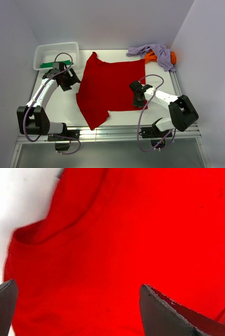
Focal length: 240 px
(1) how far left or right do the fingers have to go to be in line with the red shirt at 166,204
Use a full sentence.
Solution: To be in line with the red shirt at 166,204, the fingertips should slide 10.4 cm right.
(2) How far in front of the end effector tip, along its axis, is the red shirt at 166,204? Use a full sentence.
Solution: The forward offset of the red shirt at 166,204 from the gripper's fingertips along the gripper's axis is 16.2 cm.
